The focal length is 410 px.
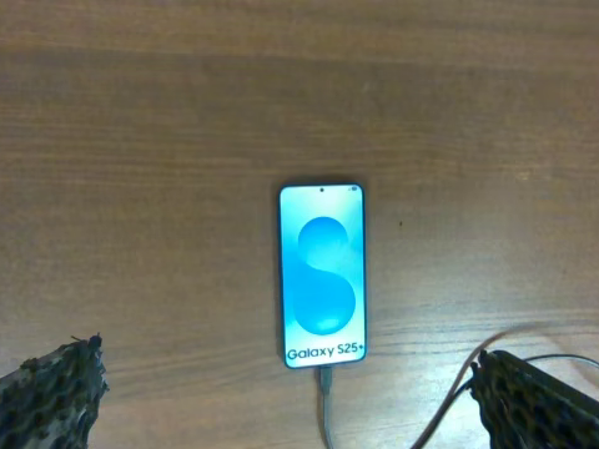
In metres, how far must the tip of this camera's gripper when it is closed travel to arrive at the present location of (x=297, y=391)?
0.288

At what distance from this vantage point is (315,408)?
1.195 feet

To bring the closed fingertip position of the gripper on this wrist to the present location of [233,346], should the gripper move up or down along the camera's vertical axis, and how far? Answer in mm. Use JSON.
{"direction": "down", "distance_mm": 69}

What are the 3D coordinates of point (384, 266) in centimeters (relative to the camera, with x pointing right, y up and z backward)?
(7.8, -3.8, -37.0)

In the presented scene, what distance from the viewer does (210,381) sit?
341 mm

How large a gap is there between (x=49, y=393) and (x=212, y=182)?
25.9 cm

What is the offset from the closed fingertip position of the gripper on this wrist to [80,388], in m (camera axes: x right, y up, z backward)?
(-0.049, -0.004, 0.002)

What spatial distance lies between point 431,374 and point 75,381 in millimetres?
364

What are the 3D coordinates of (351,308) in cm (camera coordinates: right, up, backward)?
(4.5, -7.4, -35.5)

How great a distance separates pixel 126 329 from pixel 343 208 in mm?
203

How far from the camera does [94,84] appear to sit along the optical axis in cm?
30.5

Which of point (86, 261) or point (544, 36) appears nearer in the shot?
point (86, 261)

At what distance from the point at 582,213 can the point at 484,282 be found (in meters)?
0.132

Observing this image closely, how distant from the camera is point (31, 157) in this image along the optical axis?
29.8 centimetres

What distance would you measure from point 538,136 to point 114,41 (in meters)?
0.391

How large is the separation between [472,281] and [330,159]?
7.25 inches

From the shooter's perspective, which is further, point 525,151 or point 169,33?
point 525,151

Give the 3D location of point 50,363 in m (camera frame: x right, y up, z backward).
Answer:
(-0.051, -0.028, -0.081)

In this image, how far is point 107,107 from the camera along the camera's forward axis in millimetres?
308

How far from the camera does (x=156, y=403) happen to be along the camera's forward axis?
332mm

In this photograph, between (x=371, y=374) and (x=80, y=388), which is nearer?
(x=80, y=388)

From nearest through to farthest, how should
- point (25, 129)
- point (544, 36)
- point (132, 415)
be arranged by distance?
1. point (25, 129)
2. point (132, 415)
3. point (544, 36)

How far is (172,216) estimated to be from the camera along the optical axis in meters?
0.324

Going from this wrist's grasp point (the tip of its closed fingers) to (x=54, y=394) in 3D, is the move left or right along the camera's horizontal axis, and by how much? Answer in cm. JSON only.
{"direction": "left", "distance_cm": 4.9}

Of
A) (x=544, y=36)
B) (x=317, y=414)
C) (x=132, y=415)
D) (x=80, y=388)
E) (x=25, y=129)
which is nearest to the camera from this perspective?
(x=80, y=388)

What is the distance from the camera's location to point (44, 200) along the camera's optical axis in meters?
0.302

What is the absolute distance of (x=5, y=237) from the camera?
29.8 cm
